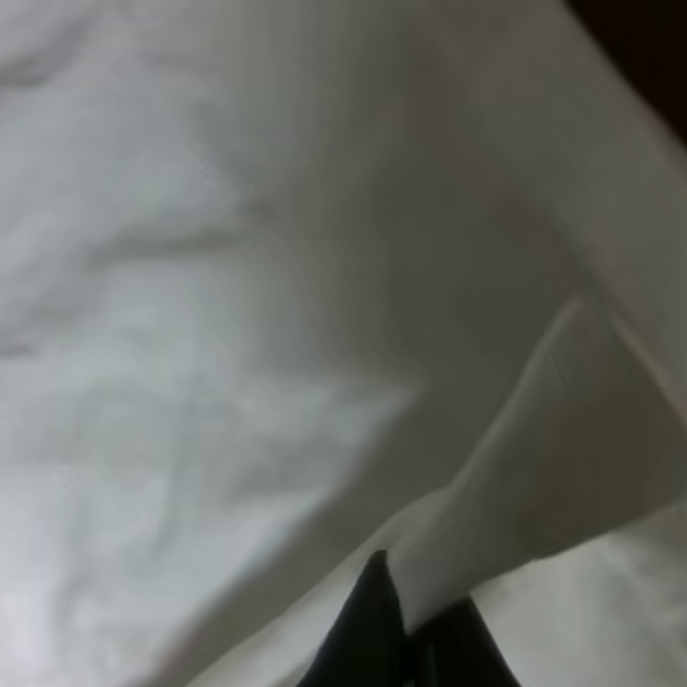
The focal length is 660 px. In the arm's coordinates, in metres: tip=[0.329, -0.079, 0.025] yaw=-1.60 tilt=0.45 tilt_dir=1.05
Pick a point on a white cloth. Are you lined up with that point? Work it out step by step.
White cloth: at (279, 202)
Where the gripper would land: (480, 504)
Error right in the picture ~ -0.045 m
Error up in the picture ~ 0.057 m
Picture right, in the arm's axes = (cos(yaw), sin(yaw)) = (cos(-1.60), sin(-1.60)) = (-0.029, -1.000)
Picture up, in the arm's axes = (-sin(yaw), cos(yaw)) = (1.000, -0.029)
Move = error right * picture right + error up * picture up = -0.045 * (-0.029, -1.000) + 0.057 * (1.000, -0.029) = (0.058, 0.043) m
New position = tip + move = (0.329, -0.079) + (0.058, 0.043) = (0.387, -0.036) m
Distance to move = sqrt(0.058**2 + 0.043**2) = 0.072 m
Lined up (within 0.02 m)? 0.072 >= 0.02, so no
